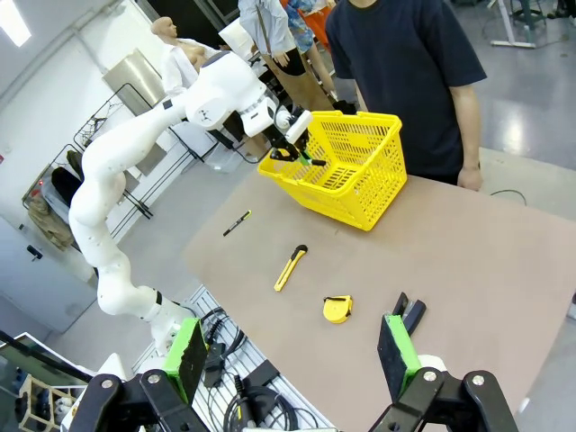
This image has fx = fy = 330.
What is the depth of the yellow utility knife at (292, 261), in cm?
86.8
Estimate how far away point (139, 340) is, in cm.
254.3
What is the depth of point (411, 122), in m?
0.860
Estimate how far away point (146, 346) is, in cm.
245.1
